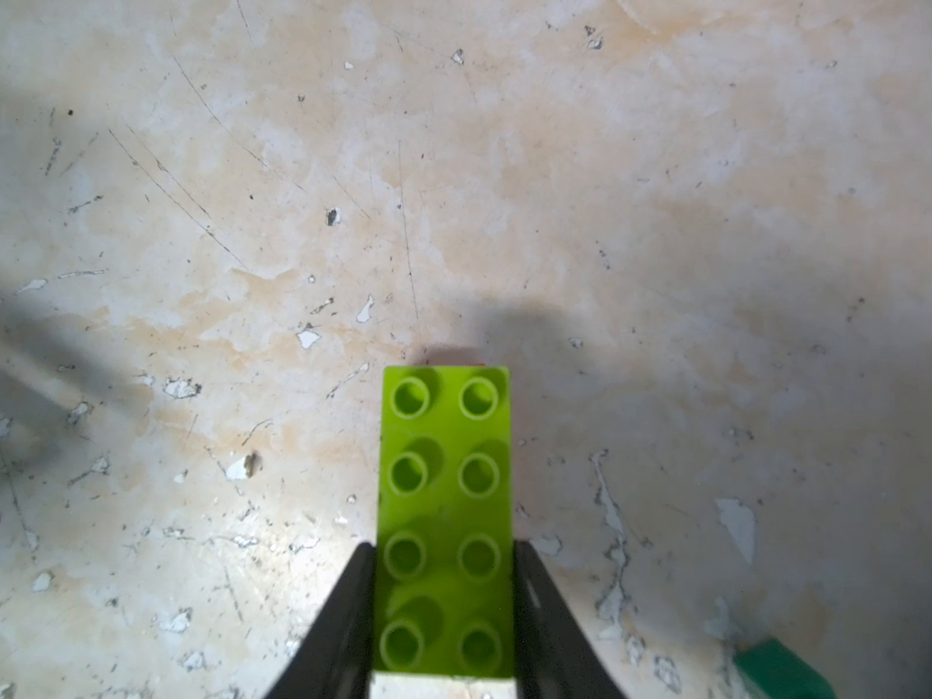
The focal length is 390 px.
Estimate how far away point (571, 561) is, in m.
0.132
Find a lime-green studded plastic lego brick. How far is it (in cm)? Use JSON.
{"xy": [444, 525], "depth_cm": 8.3}
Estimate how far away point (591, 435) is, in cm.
13.6
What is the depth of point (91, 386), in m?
0.156
